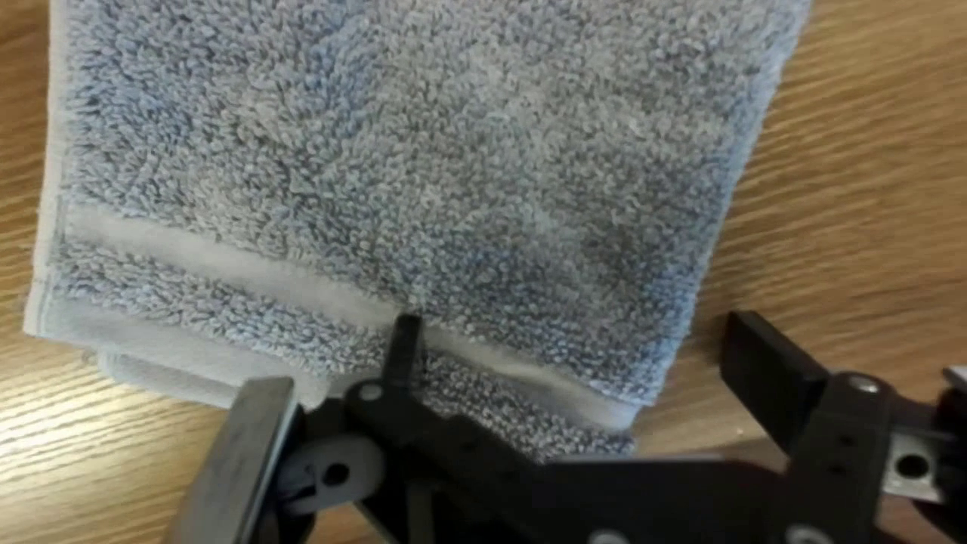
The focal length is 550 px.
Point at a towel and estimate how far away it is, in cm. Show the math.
Location: (337, 163)
Endpoints: (38, 230), (718, 230)
Size in pixels = 718 - 38 = 680 px
Real size ≈ 19.1 cm
Depth = focal length * real size / size in pixels = 550 * 19.1 / 680 = 15.4 cm
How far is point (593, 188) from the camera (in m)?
0.15
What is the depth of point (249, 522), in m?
0.08
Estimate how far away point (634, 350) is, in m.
0.16
